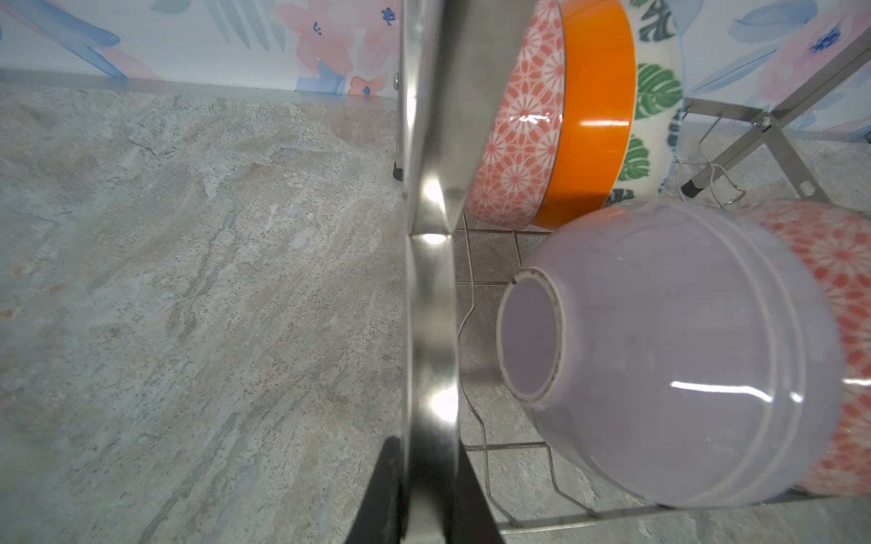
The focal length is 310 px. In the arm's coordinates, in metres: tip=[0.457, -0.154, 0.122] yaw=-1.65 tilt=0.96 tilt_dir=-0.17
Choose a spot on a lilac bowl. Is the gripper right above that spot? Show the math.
Lilac bowl: at (683, 348)
Going straight down, the gripper lands at: (426, 455)
Error right in the picture ≈ 0.067 m
Error up in the picture ≈ 0.023 m
Picture right, in the arm's axes = (cos(yaw), sin(yaw)) = (cos(-1.65), sin(-1.65)) = (-0.079, -0.997)
Picture up, in the arm's axes = (-sin(yaw), cos(yaw)) = (0.997, -0.079)
Move = error right × picture right + error up × picture up = 0.067 × (-0.079, -0.997) + 0.023 × (0.997, -0.079) = (0.018, -0.069) m
Goal = tip + move = (0.457, -0.154) + (0.018, -0.069) = (0.475, -0.223) m
Distance to move = √(0.018² + (-0.069)²) = 0.071 m
Lined up (within 0.02 m)? 0.071 ≥ 0.02, so no
